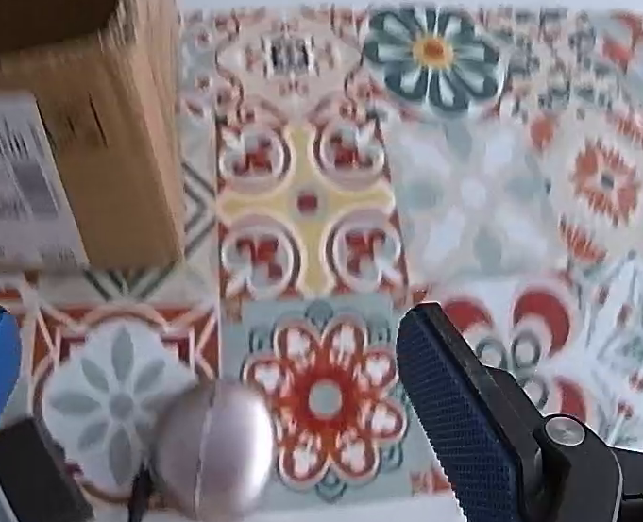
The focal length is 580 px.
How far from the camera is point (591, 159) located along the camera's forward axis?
0.328 m

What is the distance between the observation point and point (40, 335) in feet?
0.842

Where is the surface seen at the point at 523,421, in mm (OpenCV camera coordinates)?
(33, 26, 87)

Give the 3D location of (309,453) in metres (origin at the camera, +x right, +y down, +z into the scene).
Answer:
(-0.003, 0.086, 0.252)

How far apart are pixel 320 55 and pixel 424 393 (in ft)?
0.896

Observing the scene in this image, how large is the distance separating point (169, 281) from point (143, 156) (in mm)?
104

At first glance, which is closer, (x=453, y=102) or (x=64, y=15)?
(x=64, y=15)

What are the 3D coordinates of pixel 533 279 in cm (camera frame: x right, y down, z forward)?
(11.2, 1.3, 29.4)

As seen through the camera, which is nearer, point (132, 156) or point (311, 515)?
point (132, 156)

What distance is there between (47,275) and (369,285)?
160mm

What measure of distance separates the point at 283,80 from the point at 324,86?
0.079 ft

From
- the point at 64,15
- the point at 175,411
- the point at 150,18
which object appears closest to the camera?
the point at 150,18

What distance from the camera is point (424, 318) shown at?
4.45 inches

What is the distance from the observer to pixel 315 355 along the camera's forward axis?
27.0 cm

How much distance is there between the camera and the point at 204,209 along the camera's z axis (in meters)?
0.292

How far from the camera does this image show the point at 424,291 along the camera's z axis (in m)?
0.287

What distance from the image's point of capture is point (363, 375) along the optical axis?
0.268 meters

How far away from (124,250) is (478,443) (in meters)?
0.194

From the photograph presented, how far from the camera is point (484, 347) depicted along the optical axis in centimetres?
27.8

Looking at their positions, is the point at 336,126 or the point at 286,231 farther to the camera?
the point at 336,126

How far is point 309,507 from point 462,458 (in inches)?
6.68

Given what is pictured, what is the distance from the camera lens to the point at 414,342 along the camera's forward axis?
0.115 meters

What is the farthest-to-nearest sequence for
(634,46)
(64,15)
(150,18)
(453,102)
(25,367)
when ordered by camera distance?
(634,46) → (453,102) → (64,15) → (25,367) → (150,18)
